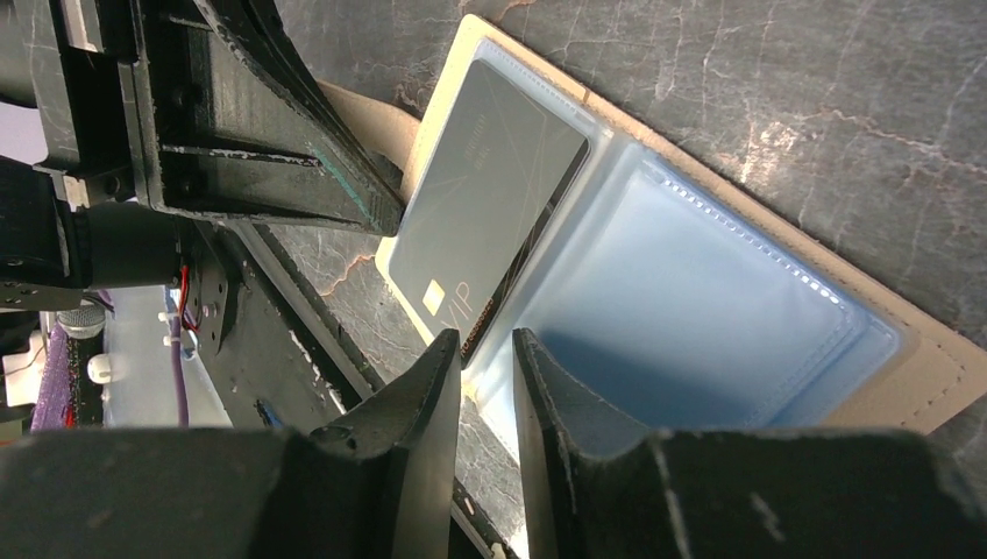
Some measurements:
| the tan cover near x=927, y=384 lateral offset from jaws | 81 mm to the right. |
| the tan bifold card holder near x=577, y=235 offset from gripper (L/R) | 24 mm to the right. |
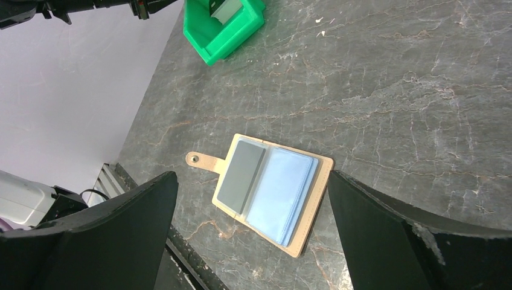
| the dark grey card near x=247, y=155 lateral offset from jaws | 8 mm to the left. |
